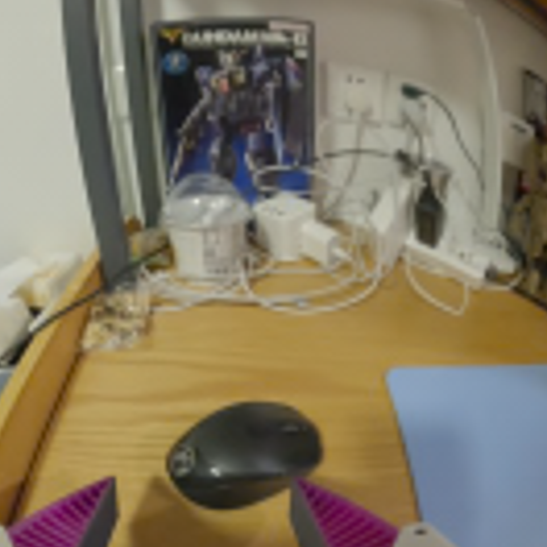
Need to know the nearer one: point (68, 105) or point (68, 412). Answer: point (68, 412)
Need to know the nearer one: point (147, 466) or point (416, 84). Answer: point (147, 466)
Need to know the nearer one: point (437, 474) or point (130, 159). Answer: point (437, 474)
